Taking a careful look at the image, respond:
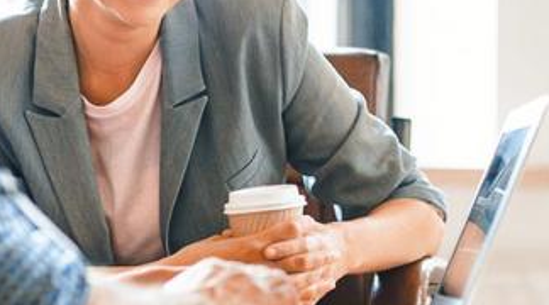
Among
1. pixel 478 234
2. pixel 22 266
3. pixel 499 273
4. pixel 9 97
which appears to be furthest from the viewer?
pixel 499 273

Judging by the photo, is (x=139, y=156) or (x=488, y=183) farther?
(x=139, y=156)

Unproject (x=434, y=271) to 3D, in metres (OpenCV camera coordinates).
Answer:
(0.20, 0.15, 2.31)

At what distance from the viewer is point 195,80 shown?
234 cm

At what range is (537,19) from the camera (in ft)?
11.8

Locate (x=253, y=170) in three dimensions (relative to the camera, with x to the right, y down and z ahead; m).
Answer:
(-0.03, 0.02, 2.35)

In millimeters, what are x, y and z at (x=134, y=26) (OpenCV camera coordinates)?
(-178, -160, 2325)

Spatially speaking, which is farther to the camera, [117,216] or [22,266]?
[117,216]

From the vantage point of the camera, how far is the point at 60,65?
2.30 meters

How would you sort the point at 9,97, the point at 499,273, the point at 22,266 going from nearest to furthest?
the point at 22,266 → the point at 9,97 → the point at 499,273

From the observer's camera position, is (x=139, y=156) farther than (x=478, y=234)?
Yes

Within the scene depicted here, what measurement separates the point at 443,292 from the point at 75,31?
647mm

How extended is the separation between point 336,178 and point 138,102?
0.97 feet

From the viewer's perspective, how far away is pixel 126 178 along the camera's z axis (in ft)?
7.58

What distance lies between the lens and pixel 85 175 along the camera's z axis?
88.0 inches

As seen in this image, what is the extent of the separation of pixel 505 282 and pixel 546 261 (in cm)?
9

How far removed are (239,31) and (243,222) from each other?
42 cm

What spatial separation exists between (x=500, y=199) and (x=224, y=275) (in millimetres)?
326

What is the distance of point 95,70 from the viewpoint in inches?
92.7

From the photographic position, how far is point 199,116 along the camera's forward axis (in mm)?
2312

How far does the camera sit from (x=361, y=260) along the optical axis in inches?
88.1

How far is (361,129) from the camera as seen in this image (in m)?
2.44

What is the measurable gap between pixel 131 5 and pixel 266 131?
10.0 inches
